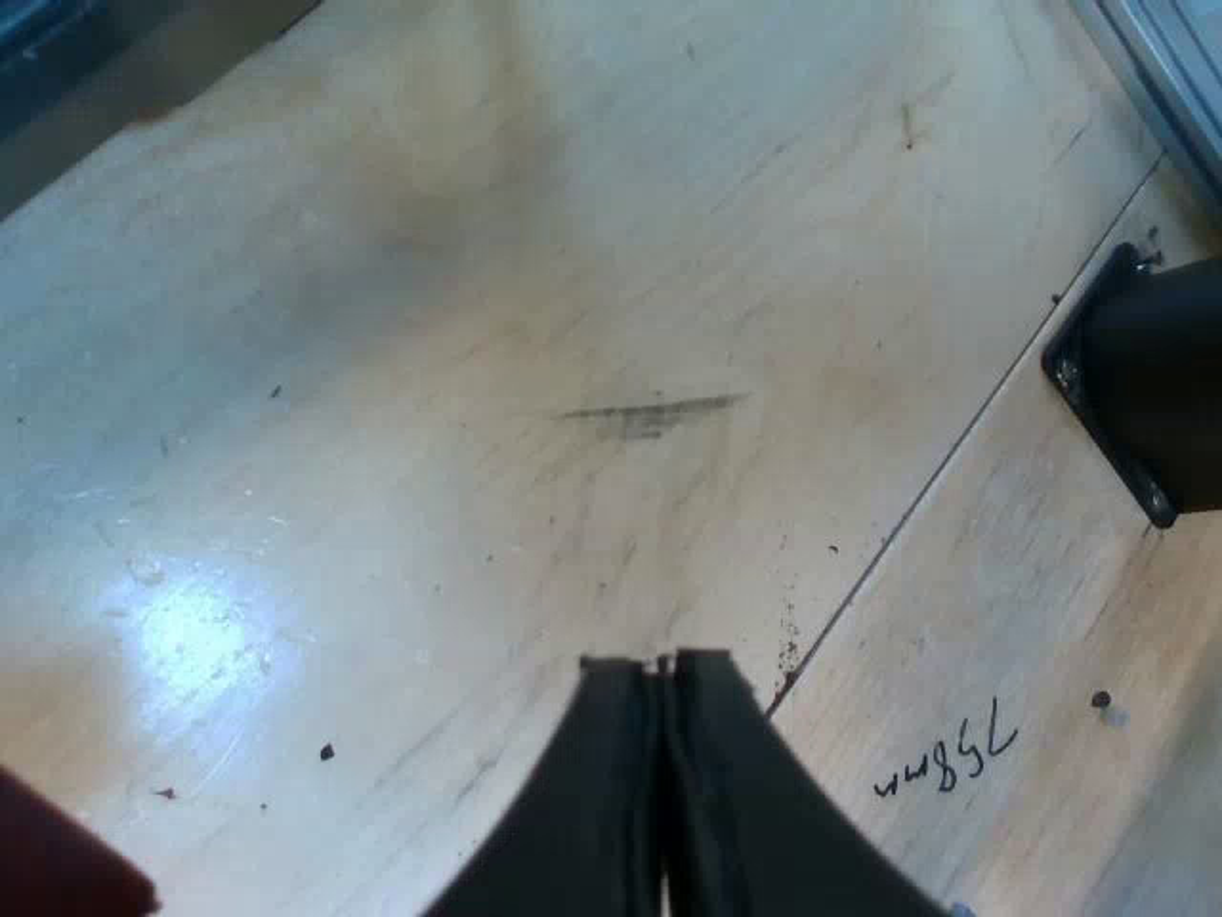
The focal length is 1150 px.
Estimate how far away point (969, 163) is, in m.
0.445
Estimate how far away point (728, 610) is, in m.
0.366
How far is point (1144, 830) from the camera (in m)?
0.452
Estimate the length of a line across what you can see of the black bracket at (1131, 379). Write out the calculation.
Real span ≈ 10.5 cm
Opposite edges: (1131, 245), (1131, 493)
Span in pixels = 493 − 245 = 248 px
